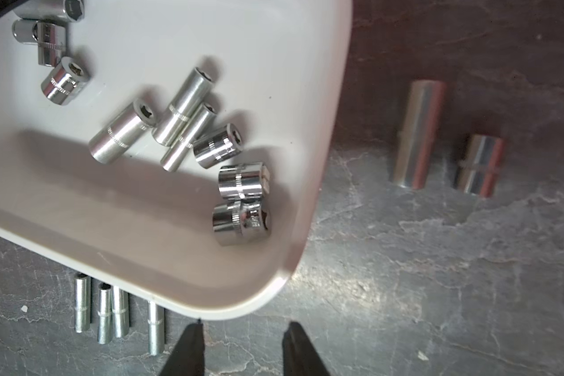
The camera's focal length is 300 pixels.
If x were measured rightward from the left edge, which of the short chrome socket at pixel (x=68, y=76) and the image centre would have the higher x, the centre or the object? Format: JSON

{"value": "the centre"}

Are both of these false from the camera's view: 'the short chrome socket at pixel (x=68, y=76) is left of the gripper' and 'the gripper is right of the short chrome socket at pixel (x=68, y=76)'? Format: JSON

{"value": "no"}

